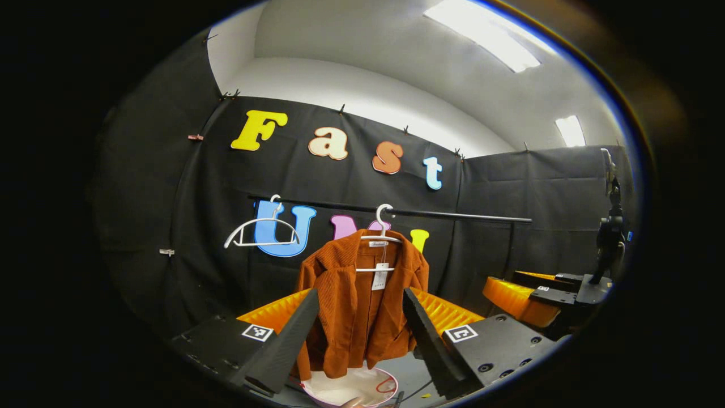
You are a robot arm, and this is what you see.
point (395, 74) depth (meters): 1.753
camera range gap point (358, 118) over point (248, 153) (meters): 0.287
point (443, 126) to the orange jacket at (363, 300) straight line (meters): 2.175
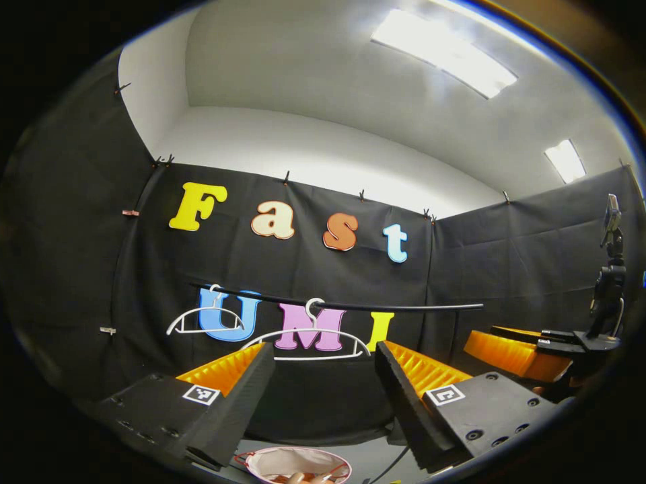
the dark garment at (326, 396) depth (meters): 0.874
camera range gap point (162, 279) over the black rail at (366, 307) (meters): 0.395
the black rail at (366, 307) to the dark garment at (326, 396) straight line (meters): 0.874
